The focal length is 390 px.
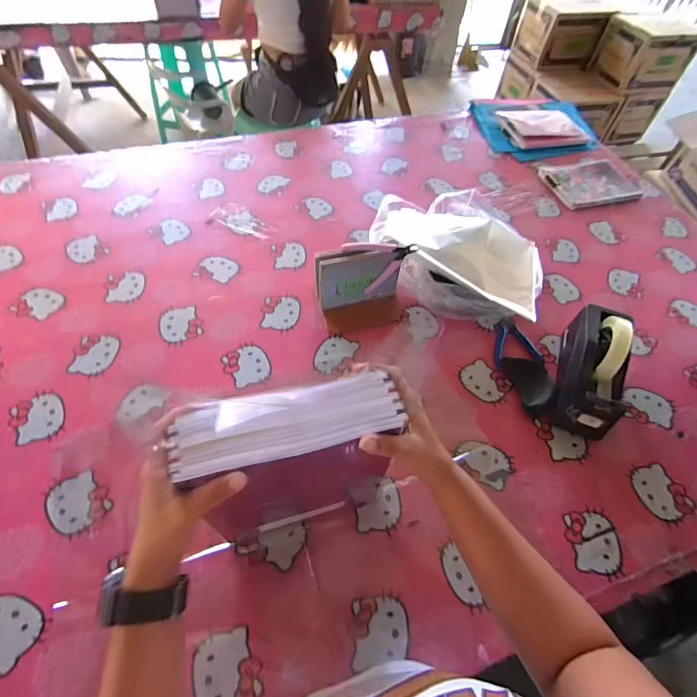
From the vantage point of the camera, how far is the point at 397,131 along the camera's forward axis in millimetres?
1123

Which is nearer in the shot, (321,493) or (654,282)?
(321,493)

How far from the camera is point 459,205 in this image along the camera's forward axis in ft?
2.794

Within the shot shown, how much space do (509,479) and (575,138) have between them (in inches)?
40.96

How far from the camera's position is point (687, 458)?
60.7cm

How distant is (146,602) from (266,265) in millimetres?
613

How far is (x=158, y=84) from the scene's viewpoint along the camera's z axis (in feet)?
7.561

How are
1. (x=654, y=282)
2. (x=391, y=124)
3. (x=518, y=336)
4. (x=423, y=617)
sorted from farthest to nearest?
(x=391, y=124), (x=654, y=282), (x=518, y=336), (x=423, y=617)

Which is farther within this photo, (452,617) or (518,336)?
(518,336)

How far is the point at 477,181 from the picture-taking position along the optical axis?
100.2cm

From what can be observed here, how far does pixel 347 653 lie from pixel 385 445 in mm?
301

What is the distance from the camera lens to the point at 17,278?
0.754 metres

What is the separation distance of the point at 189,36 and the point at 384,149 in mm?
1107

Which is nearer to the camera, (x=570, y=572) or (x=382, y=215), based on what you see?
(x=570, y=572)

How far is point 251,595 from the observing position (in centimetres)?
49.3

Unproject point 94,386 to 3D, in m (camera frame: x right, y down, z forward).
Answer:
(-0.411, 0.061, 0.636)

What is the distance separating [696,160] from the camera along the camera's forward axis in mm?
1537

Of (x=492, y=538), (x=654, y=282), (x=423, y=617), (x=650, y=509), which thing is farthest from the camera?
(x=654, y=282)

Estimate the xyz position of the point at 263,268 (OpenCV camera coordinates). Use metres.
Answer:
(-0.171, -0.161, 0.794)

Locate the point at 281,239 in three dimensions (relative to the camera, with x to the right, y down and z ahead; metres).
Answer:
(-0.144, -0.234, 0.846)

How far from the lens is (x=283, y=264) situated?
0.803 metres

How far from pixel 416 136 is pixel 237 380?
34.74 inches

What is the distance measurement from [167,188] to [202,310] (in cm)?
39.2
